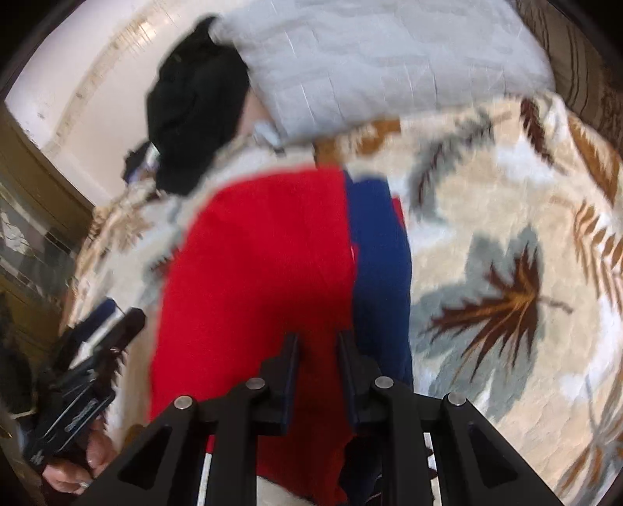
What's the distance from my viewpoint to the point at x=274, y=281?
about 15.5 centimetres

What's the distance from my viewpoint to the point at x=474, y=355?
about 12.9 centimetres

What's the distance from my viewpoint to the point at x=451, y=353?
about 13.7 centimetres

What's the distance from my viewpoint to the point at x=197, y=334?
about 14.2 centimetres

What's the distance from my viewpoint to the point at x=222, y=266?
about 16.8 centimetres

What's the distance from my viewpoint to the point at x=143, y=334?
about 25.0 centimetres

